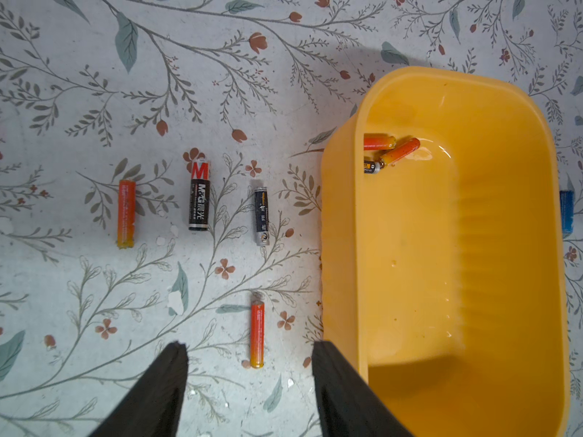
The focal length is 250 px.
How far must the jaws travel forward to reach the level of the orange battery seen at (125, 195)? (in cm) Format: JSON
=> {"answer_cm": 9.1}
does the tool need to go right to center on the orange battery seen at (125, 195)
Format: JSON
=> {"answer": false}
